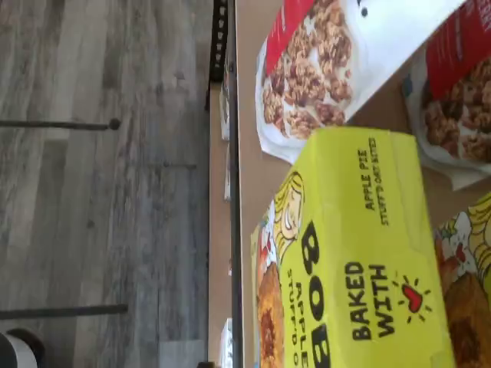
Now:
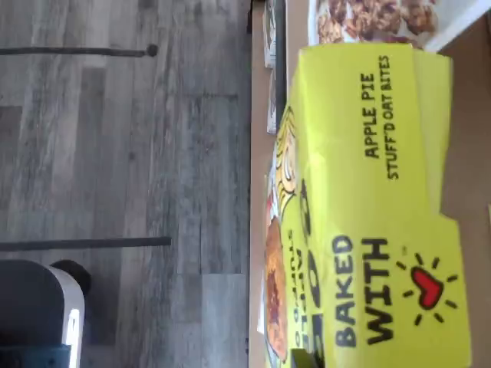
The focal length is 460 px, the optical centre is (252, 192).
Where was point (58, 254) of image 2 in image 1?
[11, 324]
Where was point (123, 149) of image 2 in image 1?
[83, 217]
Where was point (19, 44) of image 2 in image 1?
out of view
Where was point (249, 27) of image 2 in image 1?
[207, 105]
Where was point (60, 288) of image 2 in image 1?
[15, 355]
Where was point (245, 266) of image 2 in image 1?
[203, 331]
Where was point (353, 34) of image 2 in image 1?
[289, 102]
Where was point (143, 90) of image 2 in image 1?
[105, 160]
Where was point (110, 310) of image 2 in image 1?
out of view
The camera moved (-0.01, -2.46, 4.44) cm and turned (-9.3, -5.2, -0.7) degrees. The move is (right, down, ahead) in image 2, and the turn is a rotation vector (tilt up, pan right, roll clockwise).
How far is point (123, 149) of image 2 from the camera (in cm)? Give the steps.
Same point in image 1: (83, 217)
Lens distortion: small
Without the rotation = (83, 217) rotated by (9.3, 5.2, 0.7) degrees = (129, 141)
Parallax in y = 141 - 149 = -8 px, too small to triangulate
Estimated depth: about 105.7 cm
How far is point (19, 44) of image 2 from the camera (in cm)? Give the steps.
Same point in image 1: out of view, so can't triangulate
Estimated depth: about 112.0 cm
